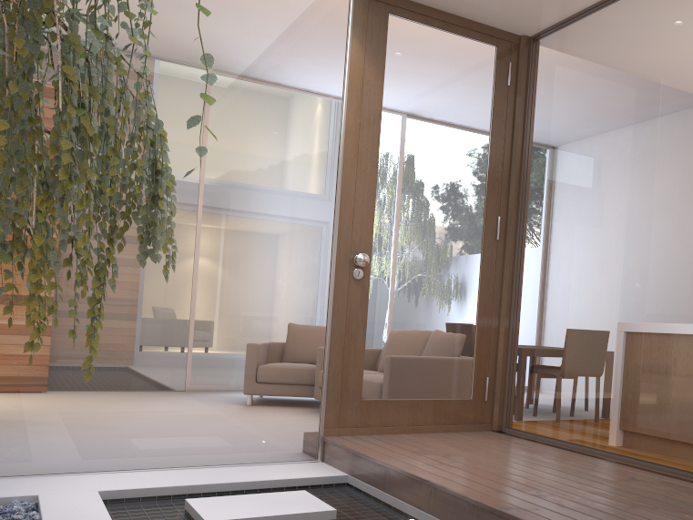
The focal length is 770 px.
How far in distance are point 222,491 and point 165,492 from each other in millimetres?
242

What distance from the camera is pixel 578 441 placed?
154 inches

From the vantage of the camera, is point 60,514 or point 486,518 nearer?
point 486,518

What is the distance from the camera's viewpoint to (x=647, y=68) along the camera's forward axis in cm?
374

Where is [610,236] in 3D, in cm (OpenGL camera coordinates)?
(136, 14, -386)

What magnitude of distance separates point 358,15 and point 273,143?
867 mm

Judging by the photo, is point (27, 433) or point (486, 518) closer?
point (486, 518)

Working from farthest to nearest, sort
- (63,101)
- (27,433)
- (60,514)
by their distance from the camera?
(27,433) → (60,514) → (63,101)

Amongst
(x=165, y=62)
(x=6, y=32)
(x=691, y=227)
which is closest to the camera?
(x=6, y=32)

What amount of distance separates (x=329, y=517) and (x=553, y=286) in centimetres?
192

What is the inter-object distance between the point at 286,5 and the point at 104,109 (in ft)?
8.32

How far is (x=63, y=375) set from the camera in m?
3.84

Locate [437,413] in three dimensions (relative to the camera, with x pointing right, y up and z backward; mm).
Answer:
(537, -907, -4483)

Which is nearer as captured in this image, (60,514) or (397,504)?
(60,514)

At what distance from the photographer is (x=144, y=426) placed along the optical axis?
3941mm

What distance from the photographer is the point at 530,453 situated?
12.4 ft

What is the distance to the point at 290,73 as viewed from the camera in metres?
4.29

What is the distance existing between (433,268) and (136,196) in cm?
277

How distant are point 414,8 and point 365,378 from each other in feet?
6.92

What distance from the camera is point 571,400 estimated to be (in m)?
4.00

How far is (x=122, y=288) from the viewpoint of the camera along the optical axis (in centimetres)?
395

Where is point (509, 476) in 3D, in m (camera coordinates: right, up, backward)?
(0.69, -0.92, -3.14)

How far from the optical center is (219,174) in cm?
413
